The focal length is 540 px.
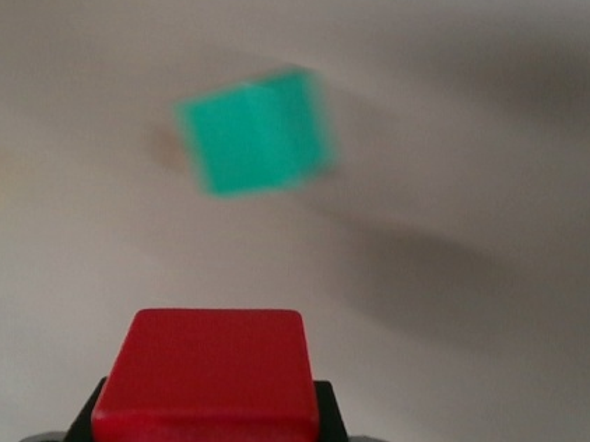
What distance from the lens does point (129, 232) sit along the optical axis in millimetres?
368

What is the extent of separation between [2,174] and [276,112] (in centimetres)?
28.1

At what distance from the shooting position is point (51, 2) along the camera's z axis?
0.324 meters

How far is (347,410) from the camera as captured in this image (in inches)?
13.34

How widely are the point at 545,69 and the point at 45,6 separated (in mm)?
289

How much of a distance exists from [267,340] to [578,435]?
0.210 metres

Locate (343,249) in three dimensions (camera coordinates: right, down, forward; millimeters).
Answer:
(26, 15, 297)

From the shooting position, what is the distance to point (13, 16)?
344 millimetres

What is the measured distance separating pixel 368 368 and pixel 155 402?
0.711ft

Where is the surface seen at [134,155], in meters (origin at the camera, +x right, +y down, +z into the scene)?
(-0.103, -0.042, 0.340)

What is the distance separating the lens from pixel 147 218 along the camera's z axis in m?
0.356

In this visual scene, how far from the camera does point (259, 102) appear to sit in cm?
23.1

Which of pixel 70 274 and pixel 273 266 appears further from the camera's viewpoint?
pixel 70 274

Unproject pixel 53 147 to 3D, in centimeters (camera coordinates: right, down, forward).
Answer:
(-17.2, -5.2, 37.2)

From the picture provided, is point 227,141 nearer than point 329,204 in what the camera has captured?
Yes

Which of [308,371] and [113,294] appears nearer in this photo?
[308,371]

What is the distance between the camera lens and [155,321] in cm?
15.6

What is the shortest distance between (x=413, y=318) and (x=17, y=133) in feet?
1.001

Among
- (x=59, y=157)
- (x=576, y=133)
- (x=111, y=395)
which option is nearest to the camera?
(x=111, y=395)

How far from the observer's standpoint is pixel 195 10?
0.283m

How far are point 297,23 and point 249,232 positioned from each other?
123mm

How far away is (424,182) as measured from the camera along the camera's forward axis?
0.866 feet

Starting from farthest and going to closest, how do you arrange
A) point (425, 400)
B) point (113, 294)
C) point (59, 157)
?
point (113, 294)
point (59, 157)
point (425, 400)
